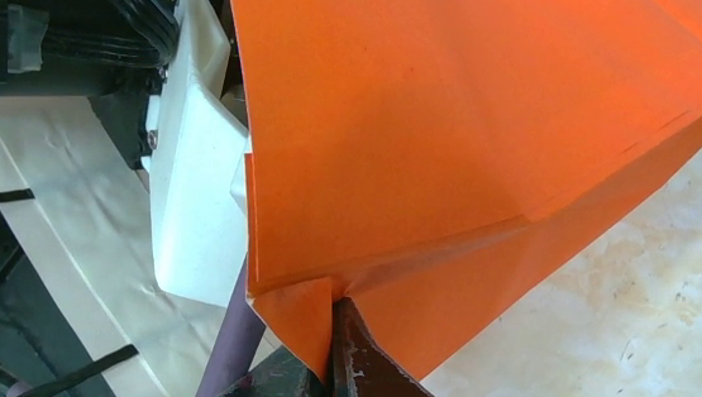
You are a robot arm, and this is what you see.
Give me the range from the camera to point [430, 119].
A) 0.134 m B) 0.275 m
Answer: A) 0.134 m
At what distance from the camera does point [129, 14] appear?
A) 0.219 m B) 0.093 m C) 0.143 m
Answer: C) 0.143 m
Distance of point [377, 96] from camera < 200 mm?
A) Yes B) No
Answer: A) Yes
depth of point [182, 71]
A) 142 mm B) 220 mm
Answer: A) 142 mm
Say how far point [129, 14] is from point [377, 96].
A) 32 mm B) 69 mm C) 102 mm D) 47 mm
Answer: B) 69 mm
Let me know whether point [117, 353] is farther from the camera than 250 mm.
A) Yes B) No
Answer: A) Yes
